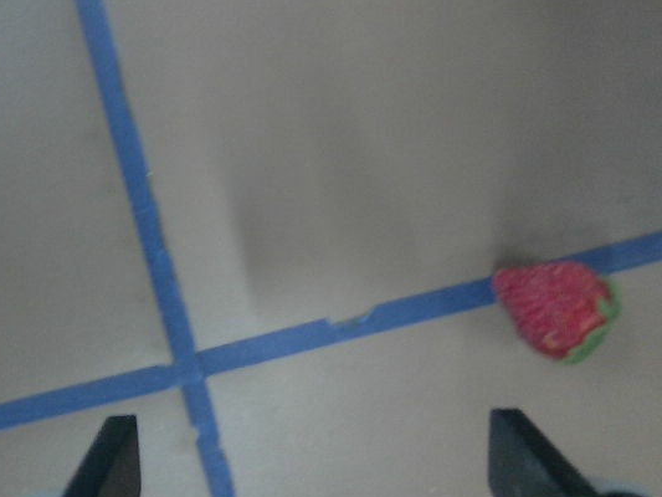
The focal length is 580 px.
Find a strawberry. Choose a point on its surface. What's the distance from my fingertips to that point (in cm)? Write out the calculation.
Where the fingertips would meet: at (310, 425), depth ≈ 16.0 cm
Strawberry: at (564, 308), depth ≈ 17.8 cm
Forward = object depth - fingertip depth = 17.8 - 16.0 = 1.8 cm
Right of the fingertips ≈ 8.0 cm
Down from the fingertips ≈ -3.0 cm
Straight-line distance = √(forward² + right² + down²) = √(1.8² + 8.0² + (-3.0)²) = 8.7 cm
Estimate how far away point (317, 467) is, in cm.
21.5
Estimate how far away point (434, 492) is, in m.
0.212
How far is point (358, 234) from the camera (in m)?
0.206
